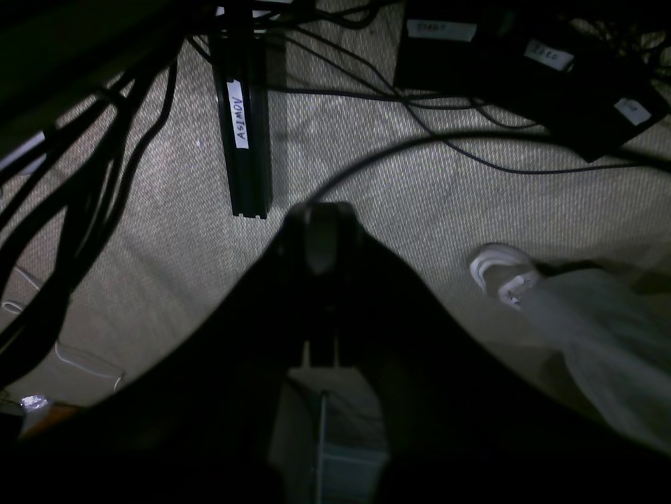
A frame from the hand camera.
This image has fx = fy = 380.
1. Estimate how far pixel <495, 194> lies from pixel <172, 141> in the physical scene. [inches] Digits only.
20.6
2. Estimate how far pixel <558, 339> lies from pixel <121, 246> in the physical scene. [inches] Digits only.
32.2
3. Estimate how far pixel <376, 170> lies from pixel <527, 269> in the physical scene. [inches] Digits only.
12.4
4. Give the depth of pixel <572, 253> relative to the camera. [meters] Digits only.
0.674
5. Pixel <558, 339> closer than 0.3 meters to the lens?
nope
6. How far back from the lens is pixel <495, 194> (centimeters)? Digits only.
60.8
